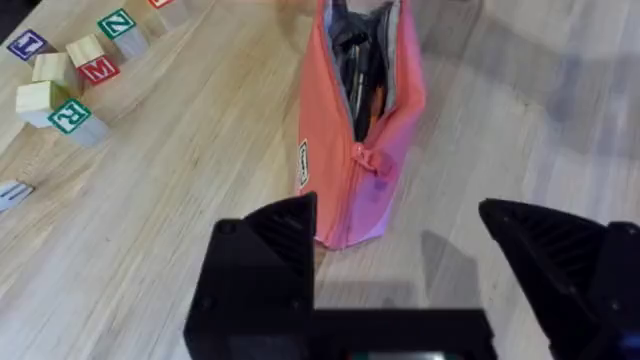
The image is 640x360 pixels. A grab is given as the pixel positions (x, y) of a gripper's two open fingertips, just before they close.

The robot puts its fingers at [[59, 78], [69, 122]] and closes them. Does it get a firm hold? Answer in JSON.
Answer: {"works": false, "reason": "finger_hits_object"}

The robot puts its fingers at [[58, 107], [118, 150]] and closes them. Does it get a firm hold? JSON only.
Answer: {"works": false, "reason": "blocked"}

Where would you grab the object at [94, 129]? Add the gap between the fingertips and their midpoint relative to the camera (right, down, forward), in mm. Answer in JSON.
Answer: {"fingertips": [[51, 153], [117, 103]], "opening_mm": 75, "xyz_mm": [-223, -54, 350]}

